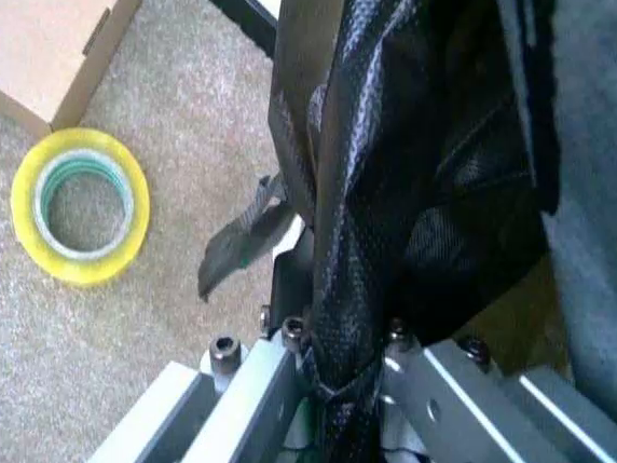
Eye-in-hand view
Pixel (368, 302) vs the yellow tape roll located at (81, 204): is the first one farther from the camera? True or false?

False.

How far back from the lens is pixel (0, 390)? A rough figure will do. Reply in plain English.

The camera is 324 mm from pixel (0, 390).

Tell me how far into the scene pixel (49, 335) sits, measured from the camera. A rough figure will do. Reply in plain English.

It's roughly 349 mm from the lens.

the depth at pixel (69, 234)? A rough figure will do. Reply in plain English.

Around 373 mm.

